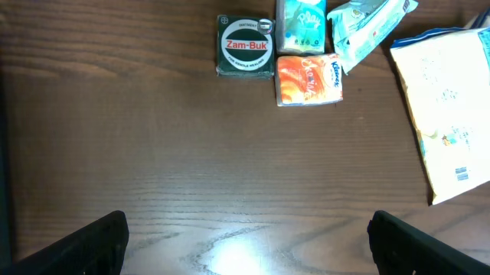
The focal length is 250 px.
What's nearer the fingertips, the green Zam-Buk tin at (x=246, y=40) or the barcode at (x=462, y=174)? Use a full sentence.

Of the barcode at (x=462, y=174) and the green Zam-Buk tin at (x=246, y=40), the fingertips are closer to the green Zam-Buk tin.

How far would the fingers have to move in a straight line to touch the teal pouch at (x=366, y=19)? Use a full sentence.

Measured at the fingertips, my distance to the teal pouch at (x=366, y=19) is 26.9 centimetres.

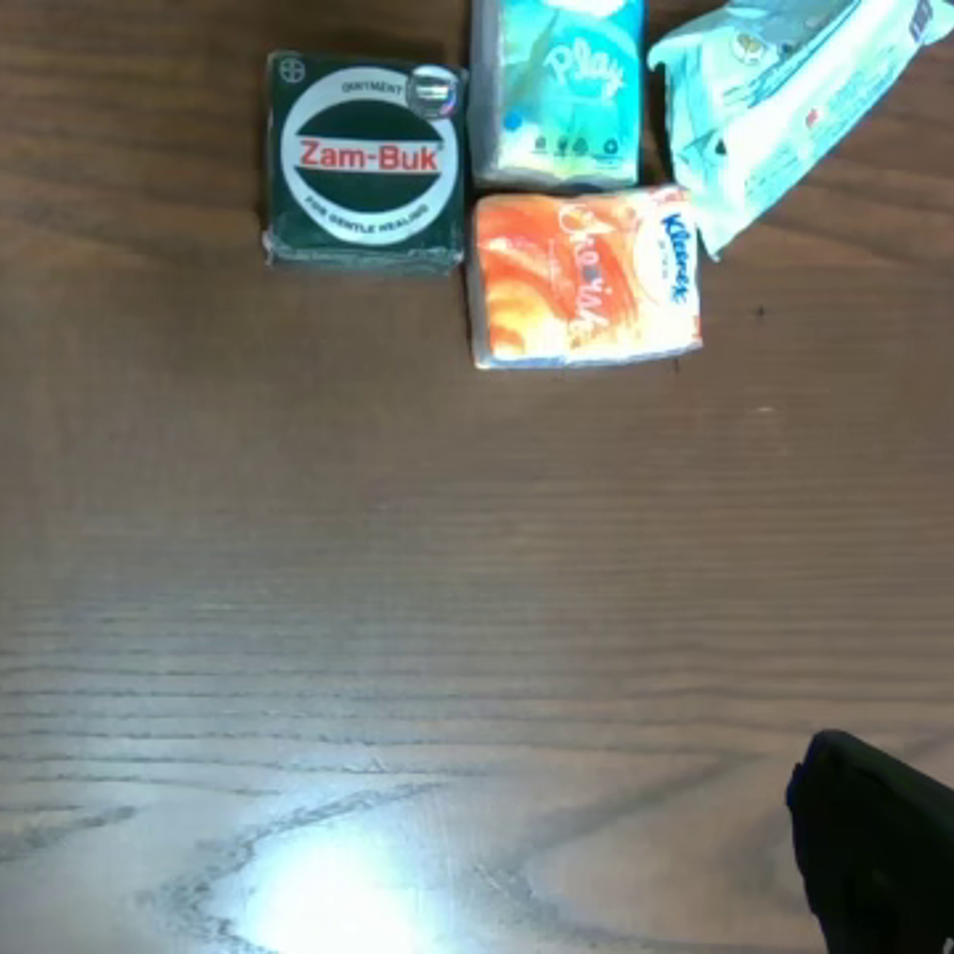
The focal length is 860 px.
How far would the fingers have to move in a straight line to touch the teal pouch at (x=555, y=56)? Use a full sentence.

Measured at the fingertips, my distance to the teal pouch at (x=555, y=56) is 24.6 centimetres.

